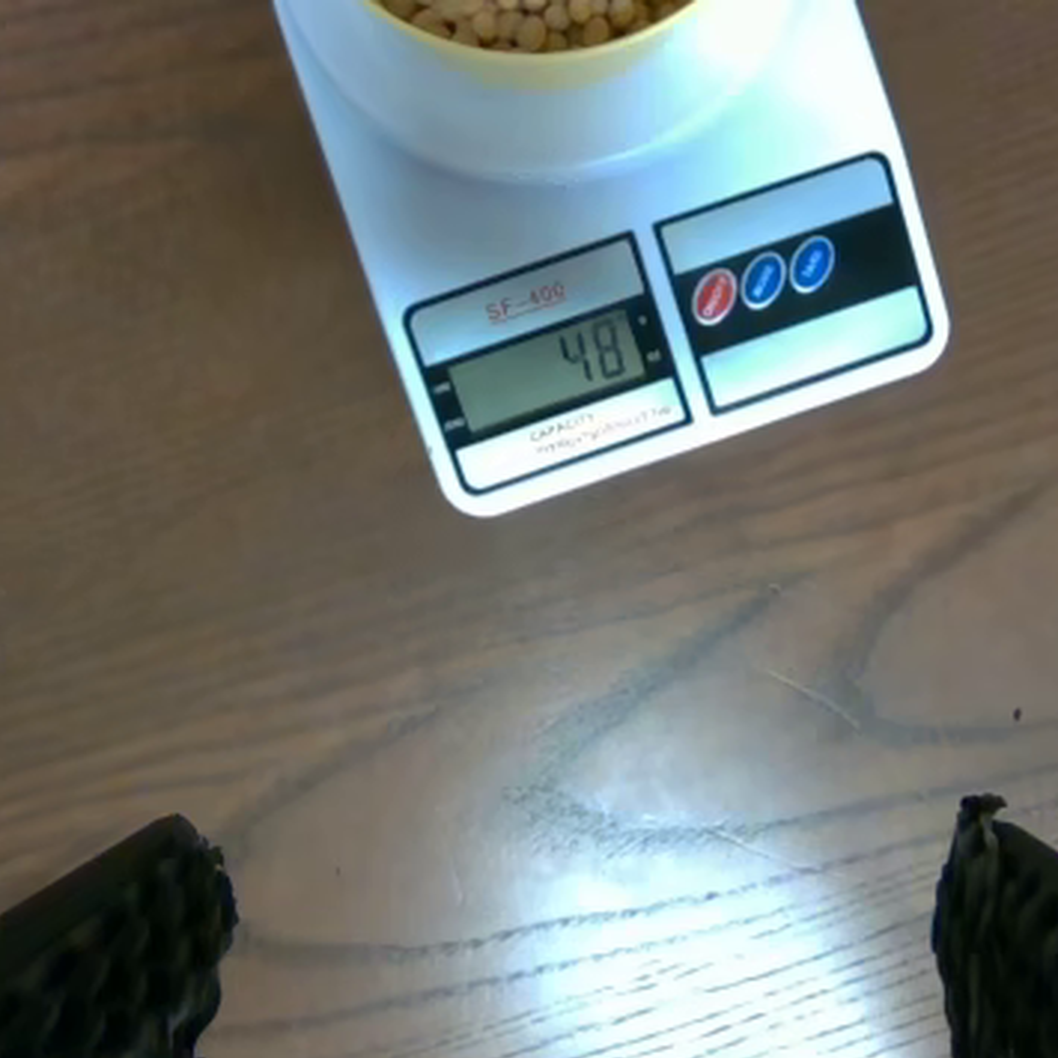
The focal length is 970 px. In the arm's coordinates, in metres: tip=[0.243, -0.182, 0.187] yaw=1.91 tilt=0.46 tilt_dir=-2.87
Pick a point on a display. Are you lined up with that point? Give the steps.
Display: at (555, 359)
Going straight down, the gripper lands at: (562, 651)
Error right in the picture ≈ -0.002 m
Error up in the picture ≈ 0.084 m
Picture right, in the arm's axes = (cos(yaw), sin(yaw)) = (cos(1.91), sin(1.91)) = (-0.333, 0.943)
Picture up, in the arm's axes = (-sin(yaw), cos(yaw)) = (-0.943, -0.333)
Move = error right × picture right + error up × picture up = -0.002 × (-0.333, 0.943) + 0.084 × (-0.943, -0.333) = (-0.079, -0.030) m
New position = tip + move = (0.243, -0.182) + (-0.079, -0.030) = (0.164, -0.212) m
Distance to move = √((-0.079)² + (-0.030)²) = 0.085 m
Lined up (within 0.02 m)? 0.085 ≥ 0.02, so no
